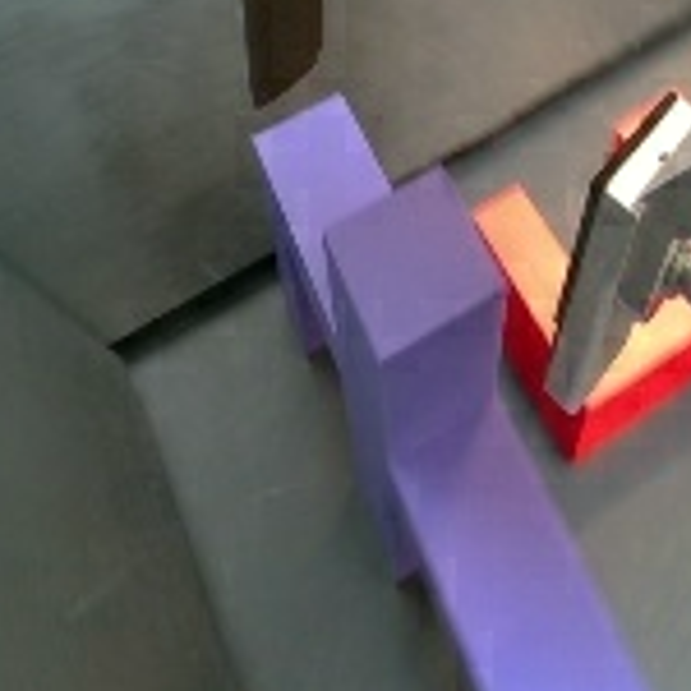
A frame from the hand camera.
distance camera the point at [80, 688]
Report lengths in meters. A rough figure will do. Answer in a sentence.
Answer:
The camera is separated from the point at [80, 688] by 0.18 metres.
Estimate the distance between the camera and the point at [582, 412]. Report lengths in meters. A rough figure will do. Answer in a sentence.
Answer:
The point at [582, 412] appears at a camera distance of 0.22 metres.
Is it the case that the point at [545, 11] is closer to the camera than the point at [297, 573]? Reply YES or NO.
Answer:
NO
I want to know how far the point at [532, 186] is from the camera. Report lengths in meters. A rough figure will do. Answer in a sentence.
Answer:
The camera sees the point at [532, 186] at a depth of 0.30 metres.
Depth reading at the point at [66, 499]? Report lengths in meters. A rough figure will do. Answer in a sentence.
Answer:
From where the picture was taken, the point at [66, 499] is about 0.21 metres away.
What's the z-distance of the point at [582, 2] from the camera? Report lengths in meters. A rough figure will do. Answer in a sentence.
Answer:
The distance from the camera to the point at [582, 2] is 0.30 metres.
I want to know how far the point at [297, 573] is from the point at [545, 11]. Report lengths in meters. A rough figure will do. Answer in a sentence.
Answer:
The actual distance between the point at [297, 573] and the point at [545, 11] is close to 0.20 metres.
